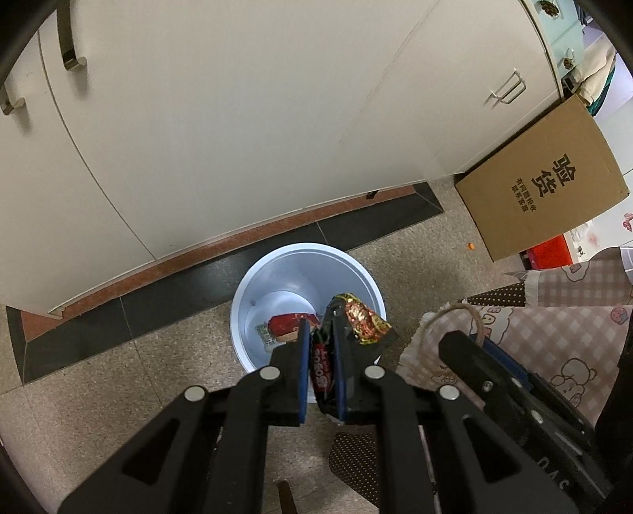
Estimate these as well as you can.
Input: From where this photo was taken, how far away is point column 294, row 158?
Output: 38.4 centimeters
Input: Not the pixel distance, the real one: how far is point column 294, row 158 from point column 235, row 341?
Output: 30.4 centimeters
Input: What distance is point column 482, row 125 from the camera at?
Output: 51.2 centimeters
